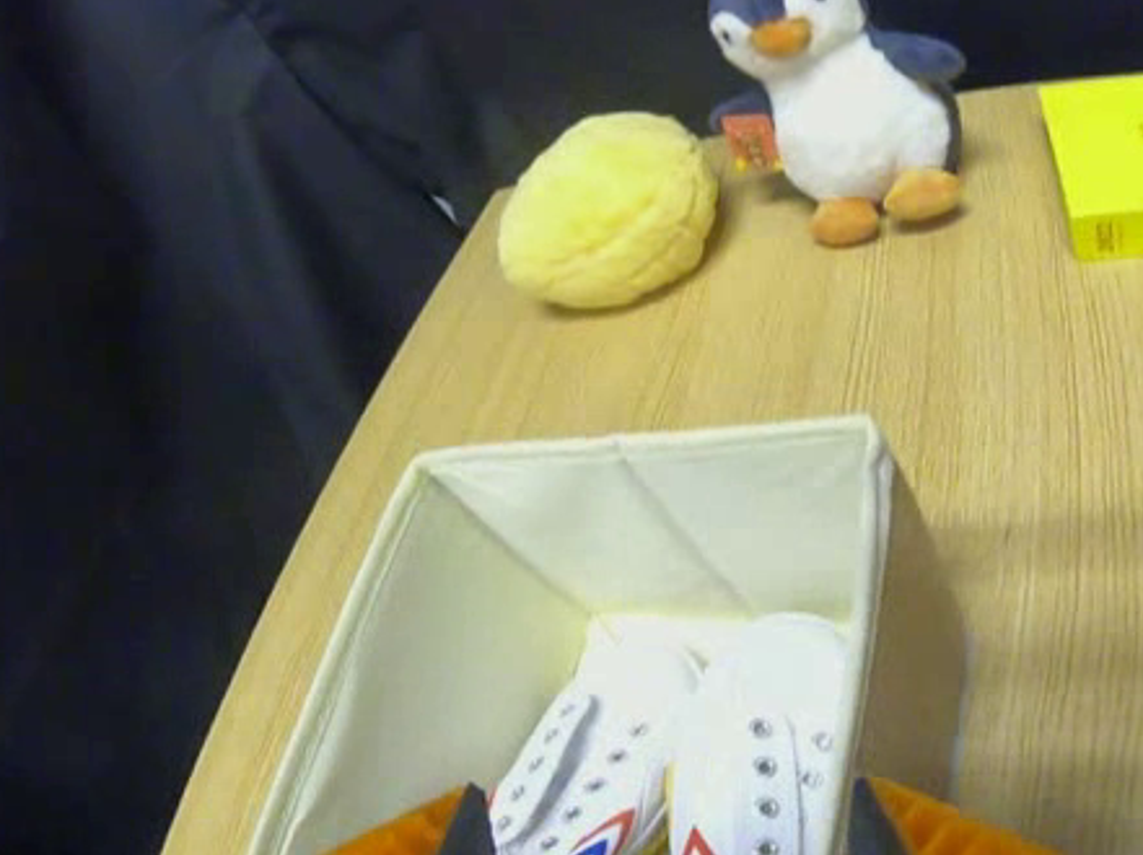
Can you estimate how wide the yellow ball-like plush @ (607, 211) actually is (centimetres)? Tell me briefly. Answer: 15.2 cm or so.
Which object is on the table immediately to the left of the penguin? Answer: A yellow rounded soft object
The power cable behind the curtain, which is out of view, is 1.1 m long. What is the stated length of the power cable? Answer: 1.1 m
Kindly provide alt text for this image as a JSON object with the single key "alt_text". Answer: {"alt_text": "Open cream fabric box on a wood-grain table, with a penguin plush and yellow objects behind it"}
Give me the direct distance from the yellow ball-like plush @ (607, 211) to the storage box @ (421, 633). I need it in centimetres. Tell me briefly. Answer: Close to 35.9 cm.
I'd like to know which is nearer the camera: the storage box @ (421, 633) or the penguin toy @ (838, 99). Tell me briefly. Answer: The storage box, by the look of it.
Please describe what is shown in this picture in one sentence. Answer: A cream fabric box holding white items with metal eyelets stands on a wood-grain table, with a yellow rounded soft object, a plush penguin and a bright yellow box-like object behind it, and gripper tips visible at the bottom edge.
